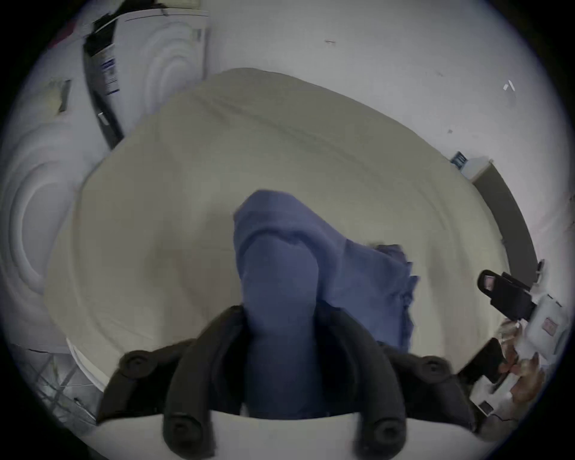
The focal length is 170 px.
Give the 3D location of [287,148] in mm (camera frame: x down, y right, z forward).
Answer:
(-145, 0, 276)

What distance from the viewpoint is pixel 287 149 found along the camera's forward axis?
0.899ft

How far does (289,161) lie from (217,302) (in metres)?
0.219

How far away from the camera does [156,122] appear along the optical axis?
0.840ft

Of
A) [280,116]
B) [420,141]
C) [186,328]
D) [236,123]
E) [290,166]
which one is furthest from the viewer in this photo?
[420,141]

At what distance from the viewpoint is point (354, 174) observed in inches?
11.11

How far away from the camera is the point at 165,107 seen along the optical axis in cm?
29.3

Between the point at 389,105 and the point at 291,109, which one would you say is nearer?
the point at 291,109

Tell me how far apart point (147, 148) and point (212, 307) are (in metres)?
0.299

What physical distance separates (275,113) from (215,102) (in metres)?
0.165

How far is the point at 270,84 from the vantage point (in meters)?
0.479

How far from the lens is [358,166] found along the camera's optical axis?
11.79 inches

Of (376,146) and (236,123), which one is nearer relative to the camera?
(236,123)

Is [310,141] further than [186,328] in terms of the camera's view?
Yes

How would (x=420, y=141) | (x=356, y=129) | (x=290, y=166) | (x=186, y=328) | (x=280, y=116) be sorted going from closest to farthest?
(x=186, y=328) < (x=290, y=166) < (x=280, y=116) < (x=356, y=129) < (x=420, y=141)

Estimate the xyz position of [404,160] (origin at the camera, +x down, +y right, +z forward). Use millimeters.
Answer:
(-202, 336, 392)

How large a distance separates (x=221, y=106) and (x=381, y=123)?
0.604 metres

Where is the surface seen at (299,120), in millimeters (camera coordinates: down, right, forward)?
(-257, 26, 344)

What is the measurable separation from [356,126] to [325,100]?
0.672 ft

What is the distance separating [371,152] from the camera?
0.351m

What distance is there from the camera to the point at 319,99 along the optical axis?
0.486 metres

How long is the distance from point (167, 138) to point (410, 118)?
1231 mm

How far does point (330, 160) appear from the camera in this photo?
0.285 meters
